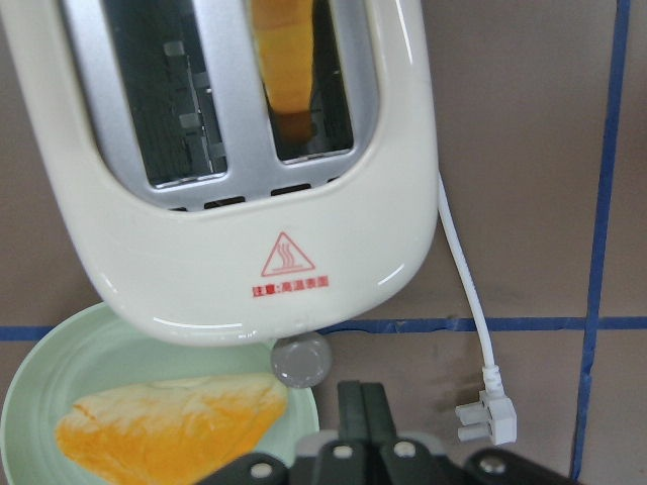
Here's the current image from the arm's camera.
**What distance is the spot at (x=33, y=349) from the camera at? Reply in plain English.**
The camera sees the spot at (x=33, y=349) at a depth of 28cm.

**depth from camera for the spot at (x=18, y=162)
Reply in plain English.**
By my estimate, the spot at (x=18, y=162) is 29cm from the camera.

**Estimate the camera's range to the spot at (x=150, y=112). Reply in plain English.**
The spot at (x=150, y=112) lies at roughly 16cm from the camera.

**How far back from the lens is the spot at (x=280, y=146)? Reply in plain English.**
From the viewpoint of this photo, the spot at (x=280, y=146) is 16cm away.

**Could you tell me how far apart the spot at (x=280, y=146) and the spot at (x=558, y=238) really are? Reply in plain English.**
The distance of the spot at (x=280, y=146) from the spot at (x=558, y=238) is about 25cm.

